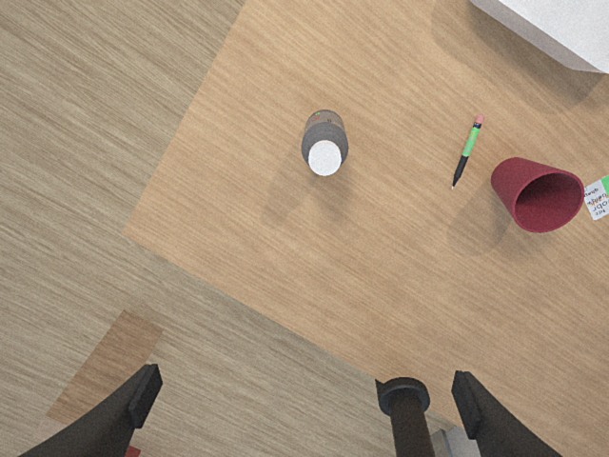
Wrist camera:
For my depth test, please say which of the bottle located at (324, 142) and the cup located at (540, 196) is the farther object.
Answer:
the cup
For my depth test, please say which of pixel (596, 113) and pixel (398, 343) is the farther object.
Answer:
pixel (398, 343)
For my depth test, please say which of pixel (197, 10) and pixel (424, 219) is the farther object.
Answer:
pixel (197, 10)
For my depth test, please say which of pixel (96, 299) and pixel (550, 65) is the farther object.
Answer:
pixel (96, 299)
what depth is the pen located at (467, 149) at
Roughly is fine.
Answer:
45cm
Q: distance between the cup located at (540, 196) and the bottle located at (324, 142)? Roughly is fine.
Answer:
29cm
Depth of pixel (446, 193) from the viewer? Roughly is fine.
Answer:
48cm
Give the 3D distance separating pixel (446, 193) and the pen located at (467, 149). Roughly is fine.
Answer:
6cm
